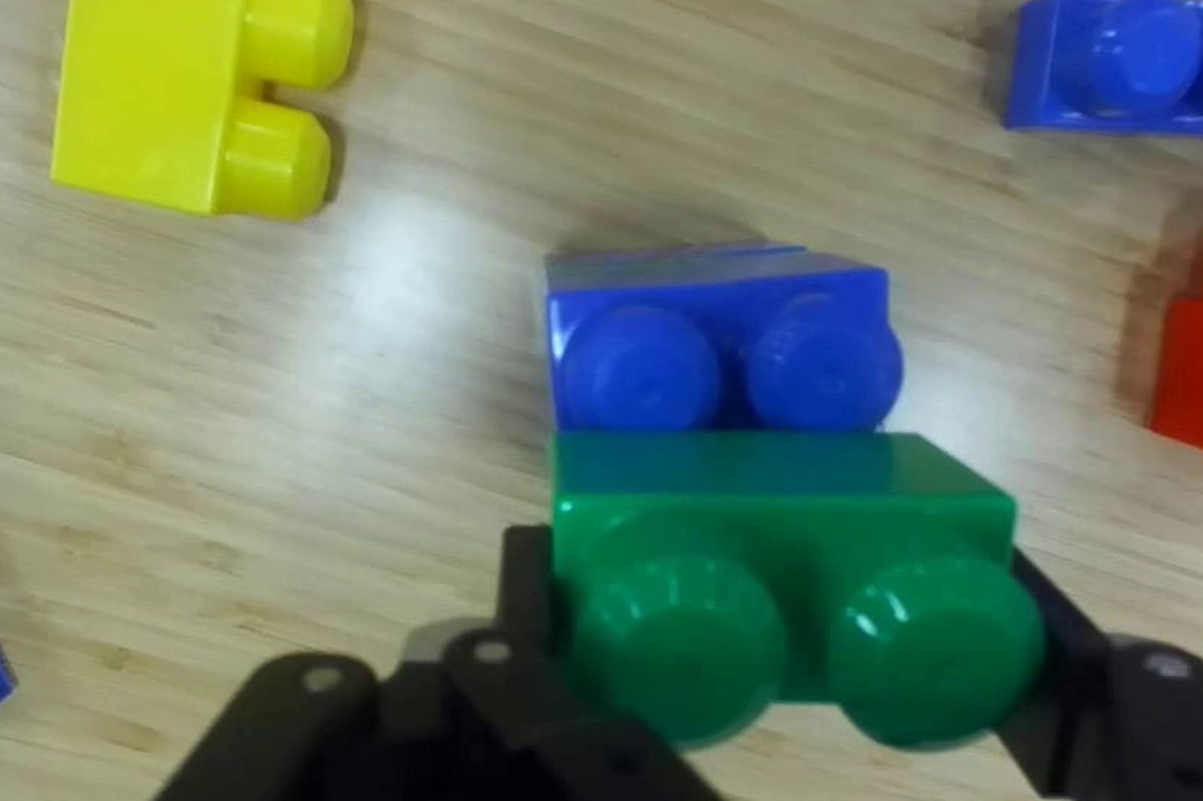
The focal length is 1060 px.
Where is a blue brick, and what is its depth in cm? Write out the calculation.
Position in the image: (727, 337)
Edges: (548, 337), (894, 337)
Size in pixels = 894 - 548 = 346 px
Actual size: about 5.8 cm
Depth = focal length * actual size / size in pixels = 1060 * 5.8 / 346 = 17.8 cm
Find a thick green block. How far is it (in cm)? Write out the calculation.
Position in the image: (784, 563)
Edges: (559, 586), (1022, 592)
Size in pixels = sqrt((1022 - 559)^2 + (592 - 586)^2) = 463 px
Actual size: about 5.9 cm
Depth = focal length * actual size / size in pixels = 1060 * 5.9 / 463 = 13.5 cm
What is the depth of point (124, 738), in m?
0.32
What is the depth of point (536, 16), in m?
0.27
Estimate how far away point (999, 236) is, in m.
0.29
